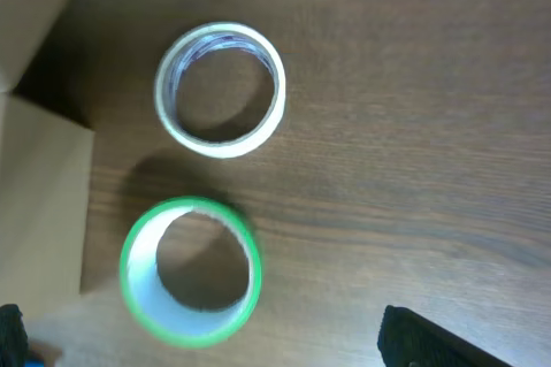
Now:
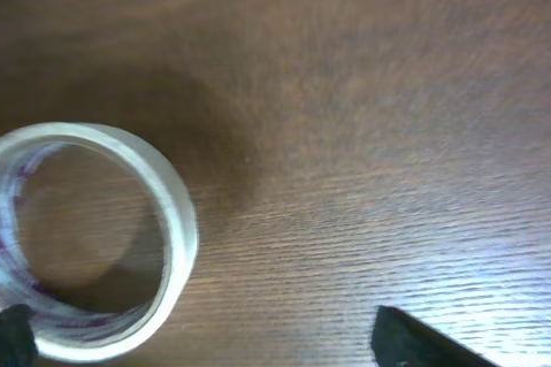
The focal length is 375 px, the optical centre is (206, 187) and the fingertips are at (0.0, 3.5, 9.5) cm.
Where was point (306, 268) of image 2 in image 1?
[342, 141]
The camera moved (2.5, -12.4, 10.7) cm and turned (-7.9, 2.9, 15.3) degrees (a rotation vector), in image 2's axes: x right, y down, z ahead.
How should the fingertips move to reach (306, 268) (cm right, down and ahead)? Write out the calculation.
Match in image 1: (342, 141)
Lens distortion: small
Corrected for the turn = (342, 141) rotated by (7.9, -2.9, -15.3) degrees = (301, 56)
Disparity in y = 56 - 268 = -212 px
Pixels from centre = 56 - 187 = -131 px
Depth = (focal length * move down - pixels from centre * move ahead) / disparity = (375 * (-12.4) - (-131) * 10.7) / (-212) = (-4650 - (-1401.7)) / (-212) = -3248.3 / (-212) = 15.3 cm
Right of the camera = (x - centre x) * depth / focal length = (306 - 206) * 15.3 / 375 = 4.1 cm
Down from the camera = (y - centre y) * depth / focal length = (268 - 187) * 15.3 / 375 = 3.3 cm
From the fingertips = (right, down, depth) - fingertips = (4.1, 3.3, 15.3) - (0.0, 3.5, 9.5) = (4.1, -0.2, 5.8) cm
Between the fingers? no
